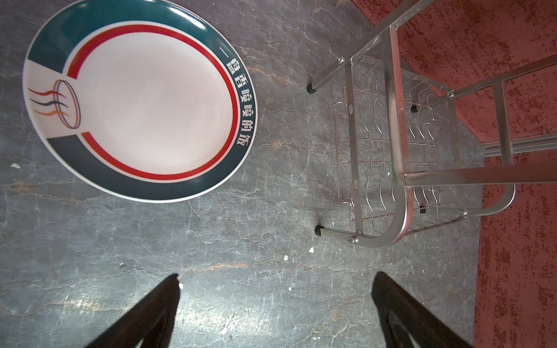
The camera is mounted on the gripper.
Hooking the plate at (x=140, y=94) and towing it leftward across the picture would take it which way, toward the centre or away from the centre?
away from the centre
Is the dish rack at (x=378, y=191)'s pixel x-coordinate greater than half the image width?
yes
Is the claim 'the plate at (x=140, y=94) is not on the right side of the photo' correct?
yes
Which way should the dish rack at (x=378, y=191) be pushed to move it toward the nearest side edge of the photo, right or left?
right
